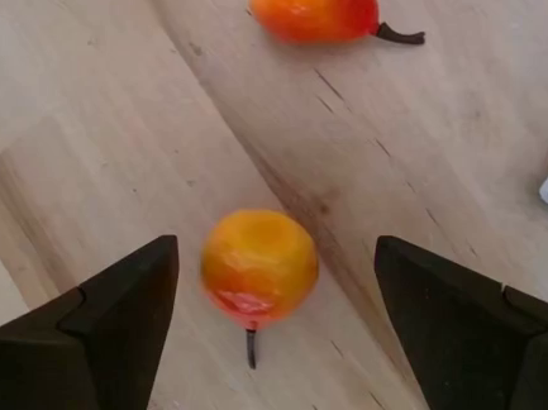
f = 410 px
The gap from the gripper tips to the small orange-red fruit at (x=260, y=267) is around 0.01 metres.
